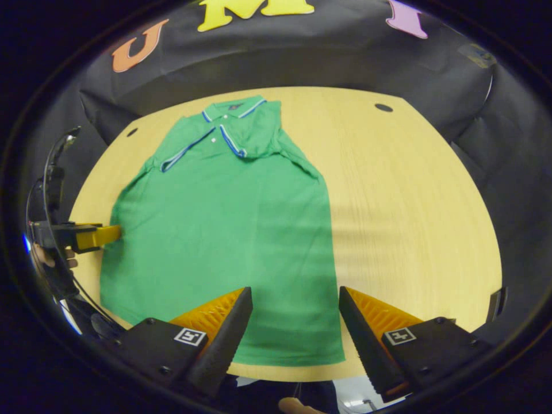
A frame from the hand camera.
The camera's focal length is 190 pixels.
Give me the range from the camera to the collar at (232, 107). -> 16.9 inches
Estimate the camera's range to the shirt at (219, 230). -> 9.0 inches
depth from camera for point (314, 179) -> 9.9 inches
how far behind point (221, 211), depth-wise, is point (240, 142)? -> 2.7 inches
